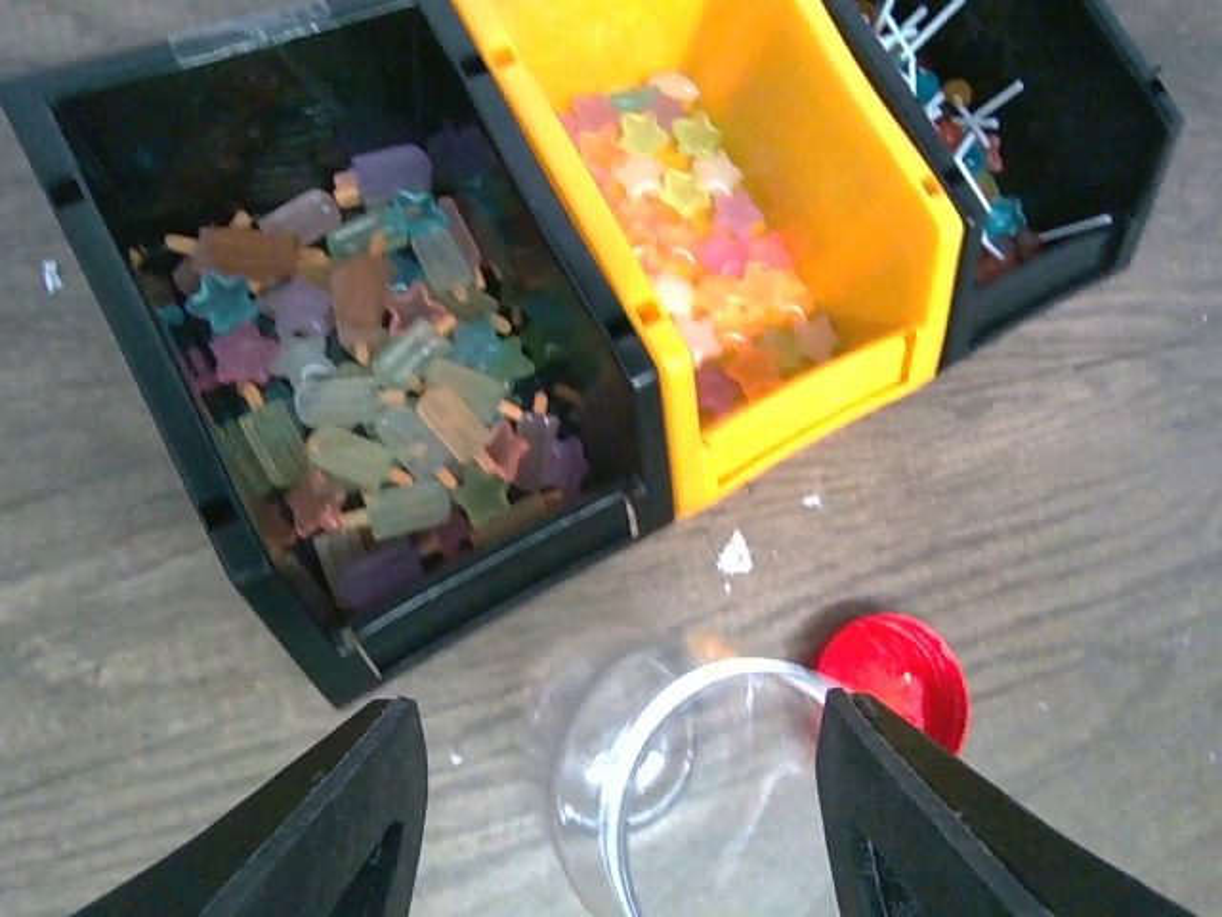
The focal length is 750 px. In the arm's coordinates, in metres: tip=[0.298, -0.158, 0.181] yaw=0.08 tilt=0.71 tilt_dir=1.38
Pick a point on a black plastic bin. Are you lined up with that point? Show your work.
Black plastic bin: at (201, 125)
Spot straight below the gripper: (509, 686)
Gap right in the image ≈ -0.100 m
Gap up in the image ≈ 0.162 m
Image right, in the arm's axes = (cos(yaw), sin(yaw)) = (cos(0.08), sin(0.08)) = (0.997, 0.080)
Image up, in the arm's axes = (-sin(yaw), cos(yaw)) = (-0.080, 0.997)
Move = gap right · image right + gap up · image up = -0.100 · (0.997, 0.080) + 0.162 · (-0.080, 0.997) = (-0.113, 0.154) m
Goal = tip + move = (0.298, -0.158) + (-0.113, 0.154) = (0.185, -0.004) m
Distance to move = √((-0.113)² + 0.154²) = 0.191 m
Lined up (within 0.02 m)? 0.191 ≥ 0.02, so no
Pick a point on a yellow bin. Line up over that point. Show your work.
Yellow bin: at (837, 180)
Spot straight below the gripper: (509, 686)
Gap right in the image ≈ 0.109 m
Gap up in the image ≈ 0.177 m
Image right, in the arm's axes = (cos(yaw), sin(yaw)) = (cos(0.08), sin(0.08)) = (0.997, 0.080)
Image up, in the arm's axes = (-sin(yaw), cos(yaw)) = (-0.080, 0.997)
Move = gap right · image right + gap up · image up = 0.109 · (0.997, 0.080) + 0.177 · (-0.080, 0.997) = (0.095, 0.185) m
Goal = tip + move = (0.298, -0.158) + (0.095, 0.185) = (0.393, 0.027) m
Distance to move = √(0.095² + 0.185²) = 0.208 m
Lined up already (within 0.02 m)? 0.208 ≥ 0.02, so no
